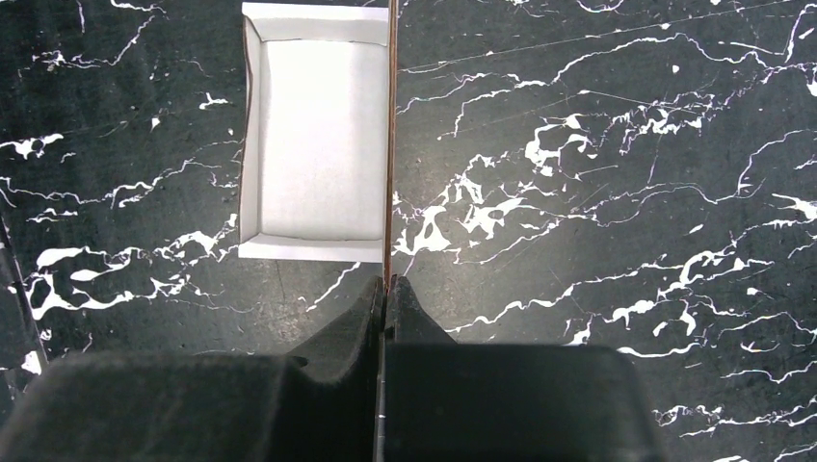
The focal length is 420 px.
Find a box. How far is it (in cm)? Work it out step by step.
Pixel: (316, 164)
Opposite edges: (246, 131), (392, 134)
Apparent span = √((392 - 246)² + (134 - 131)²) = 146 px
Physical span ≈ 8.5 cm
Depth = focal length × physical span / apparent span = 420 × 8.5 / 146 = 24.5 cm
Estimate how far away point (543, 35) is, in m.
0.251
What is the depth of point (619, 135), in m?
0.260
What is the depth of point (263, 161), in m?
0.244
